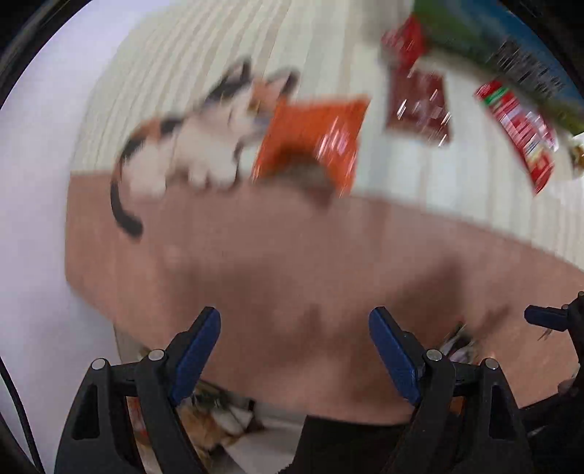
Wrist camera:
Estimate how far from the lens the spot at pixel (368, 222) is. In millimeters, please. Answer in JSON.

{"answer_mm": 205}

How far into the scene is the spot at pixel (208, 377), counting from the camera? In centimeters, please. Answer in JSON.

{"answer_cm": 24.9}

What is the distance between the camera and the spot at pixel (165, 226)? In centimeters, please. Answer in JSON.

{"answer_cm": 24.6}

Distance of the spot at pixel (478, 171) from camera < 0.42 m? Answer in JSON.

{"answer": true}

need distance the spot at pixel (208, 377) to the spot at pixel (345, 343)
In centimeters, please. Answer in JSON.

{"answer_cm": 18.8}

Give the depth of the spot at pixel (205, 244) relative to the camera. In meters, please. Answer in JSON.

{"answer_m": 0.236}

